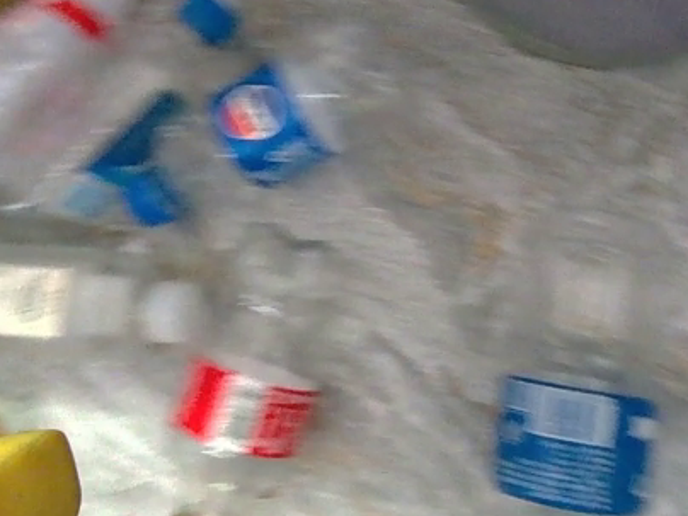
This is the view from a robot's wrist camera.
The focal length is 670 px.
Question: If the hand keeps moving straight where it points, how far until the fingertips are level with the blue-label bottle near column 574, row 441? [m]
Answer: ~0.119 metres

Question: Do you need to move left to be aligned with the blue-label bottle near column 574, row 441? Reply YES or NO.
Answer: NO

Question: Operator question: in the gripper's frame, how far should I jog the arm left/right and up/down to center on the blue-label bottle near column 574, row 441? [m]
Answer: right 0.067 metres; down 0.116 metres

